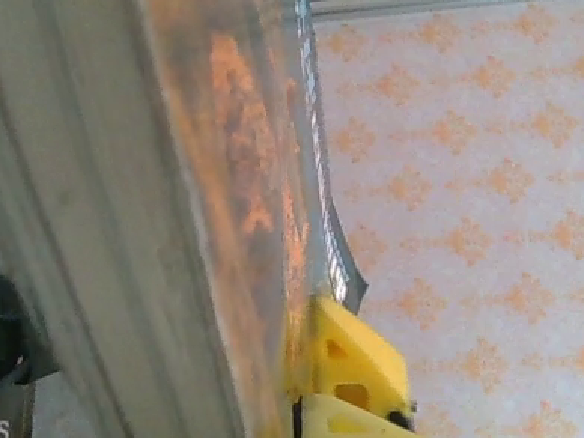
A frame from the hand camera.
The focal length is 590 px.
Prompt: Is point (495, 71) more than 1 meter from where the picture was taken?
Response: no

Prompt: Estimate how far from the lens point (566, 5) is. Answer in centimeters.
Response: 78.0

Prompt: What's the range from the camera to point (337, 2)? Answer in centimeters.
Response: 78.8

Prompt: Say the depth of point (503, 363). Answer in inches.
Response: 26.5

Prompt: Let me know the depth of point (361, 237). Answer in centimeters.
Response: 72.3

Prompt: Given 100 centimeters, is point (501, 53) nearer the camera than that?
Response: yes

